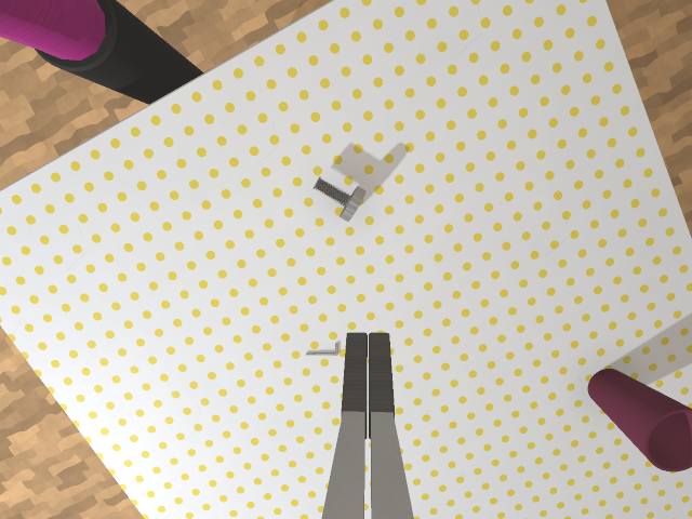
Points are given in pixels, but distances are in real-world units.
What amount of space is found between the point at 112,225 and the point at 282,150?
20.7 cm

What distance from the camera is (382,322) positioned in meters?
0.493

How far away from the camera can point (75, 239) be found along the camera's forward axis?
462mm

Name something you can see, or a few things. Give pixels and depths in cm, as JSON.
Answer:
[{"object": "cup", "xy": [642, 415], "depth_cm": 42.2}, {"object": "hex key", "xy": [321, 354], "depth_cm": 49.5}, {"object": "bolt", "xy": [342, 197], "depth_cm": 43.6}]

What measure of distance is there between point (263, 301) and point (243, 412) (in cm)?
14.5

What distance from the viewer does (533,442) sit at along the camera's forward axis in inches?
20.90

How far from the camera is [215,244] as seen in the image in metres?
0.469

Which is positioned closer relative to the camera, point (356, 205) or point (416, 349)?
point (356, 205)

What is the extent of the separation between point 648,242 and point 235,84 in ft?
1.643

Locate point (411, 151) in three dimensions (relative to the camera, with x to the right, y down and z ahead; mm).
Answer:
(72, -118, 456)

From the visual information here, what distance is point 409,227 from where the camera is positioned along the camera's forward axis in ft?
1.550

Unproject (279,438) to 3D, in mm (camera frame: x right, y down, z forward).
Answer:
(-83, 223, 518)

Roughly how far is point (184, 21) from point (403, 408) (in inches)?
51.43

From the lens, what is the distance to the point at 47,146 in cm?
131.8

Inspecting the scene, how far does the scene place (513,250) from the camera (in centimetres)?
48.2

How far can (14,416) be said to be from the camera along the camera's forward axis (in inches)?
58.67

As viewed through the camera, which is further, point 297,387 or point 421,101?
point 297,387

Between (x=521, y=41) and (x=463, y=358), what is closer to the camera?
(x=521, y=41)
